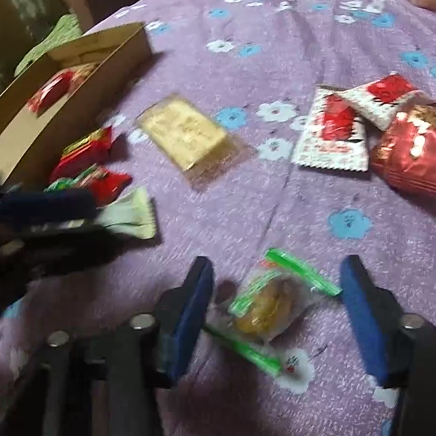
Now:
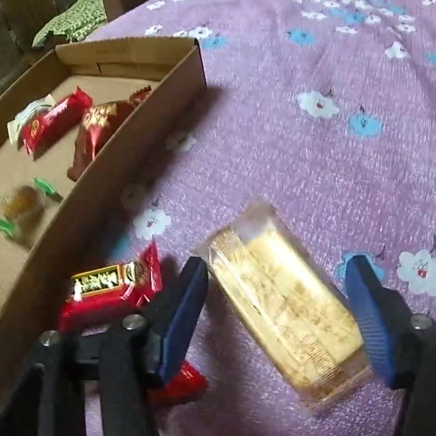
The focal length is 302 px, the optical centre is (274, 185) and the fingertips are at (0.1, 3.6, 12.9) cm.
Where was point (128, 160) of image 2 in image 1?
[101, 95]
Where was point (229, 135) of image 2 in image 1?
[163, 73]
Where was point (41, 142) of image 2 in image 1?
[42, 106]
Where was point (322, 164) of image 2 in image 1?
[217, 73]
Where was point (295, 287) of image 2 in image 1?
[186, 119]
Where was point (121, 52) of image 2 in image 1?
[94, 42]
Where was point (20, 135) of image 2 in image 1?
[28, 105]
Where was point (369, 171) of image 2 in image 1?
[246, 71]
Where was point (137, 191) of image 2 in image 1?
[107, 111]
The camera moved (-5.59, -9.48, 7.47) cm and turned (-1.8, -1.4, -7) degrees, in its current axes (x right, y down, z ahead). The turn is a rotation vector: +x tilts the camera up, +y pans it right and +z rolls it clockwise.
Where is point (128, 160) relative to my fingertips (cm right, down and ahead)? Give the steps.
Match in image 1: (101, 95)
Lens distortion: too large to triangulate
Depth by eye ~ 15.6 cm
Right of the camera ~ -8.2 cm
Down from the camera ~ -1.4 cm
From the fingertips = (right, down, depth) - fingertips = (-8.2, -1.4, 15.6) - (0.1, 3.6, 12.9) = (-8.3, -5.0, 2.7) cm
Between the fingers? no
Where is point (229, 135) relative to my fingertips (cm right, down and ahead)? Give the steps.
Match in image 1: (163, 73)
Lens distortion: too large to triangulate
Depth by eye ~ 18.0 cm
Right of the camera = (x - centre x) * depth / focal length = (229 - 274) * 18.0 / 302 = -2.7 cm
Down from the camera = (y - centre y) * depth / focal length = (135 - 185) * 18.0 / 302 = -3.0 cm
From the fingertips = (right, down, depth) - fingertips = (-2.7, -3.0, 18.0) - (0.1, 3.6, 12.9) = (-2.8, -6.6, 5.1) cm
Between the fingers? no
